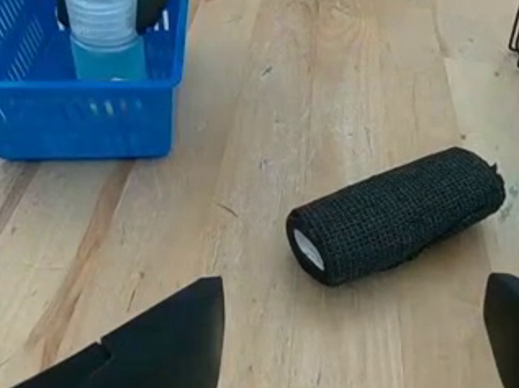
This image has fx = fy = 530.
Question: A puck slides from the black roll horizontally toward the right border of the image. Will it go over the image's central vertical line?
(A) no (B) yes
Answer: (A) no

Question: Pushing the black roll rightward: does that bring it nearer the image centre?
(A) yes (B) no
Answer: (B) no

